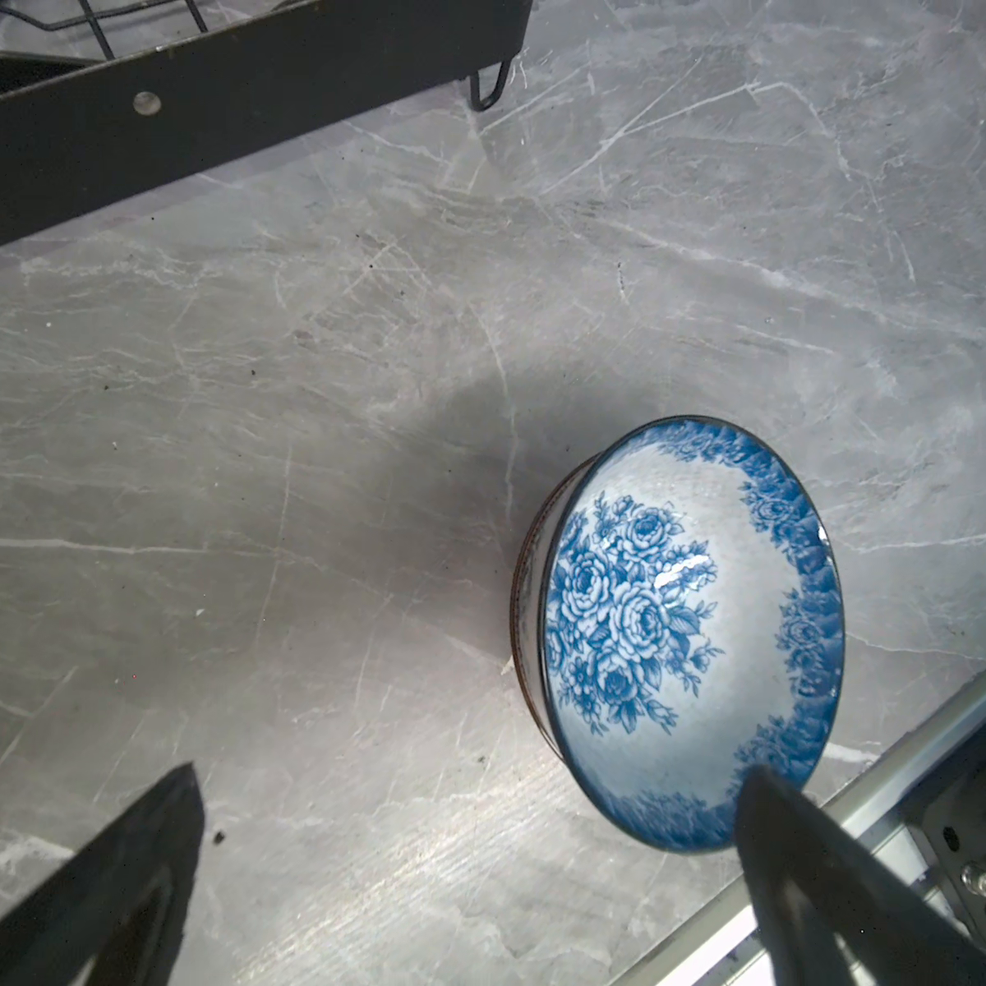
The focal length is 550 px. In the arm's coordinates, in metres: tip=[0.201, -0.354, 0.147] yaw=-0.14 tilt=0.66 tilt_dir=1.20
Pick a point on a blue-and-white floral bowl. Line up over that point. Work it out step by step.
Blue-and-white floral bowl: at (676, 604)
Where the gripper would land: (410, 675)
Error right in the picture ≈ 0.101 m
Error up in the picture ≈ 0.026 m
Picture right, in the arm's axes = (cos(yaw), sin(yaw)) = (cos(-0.14), sin(-0.14)) = (0.990, -0.140)
Picture up, in the arm's axes = (-sin(yaw), cos(yaw)) = (0.140, 0.990)
Move = error right · picture right + error up · picture up = 0.101 · (0.990, -0.140) + 0.026 · (0.140, 0.990) = (0.104, 0.012) m
New position = tip + move = (0.201, -0.354) + (0.104, 0.012) = (0.305, -0.342) m
Length of the move = √(0.104² + 0.012²) = 0.105 m
Lined up before the move (within 0.02 m)? 0.105 ≥ 0.02, so no
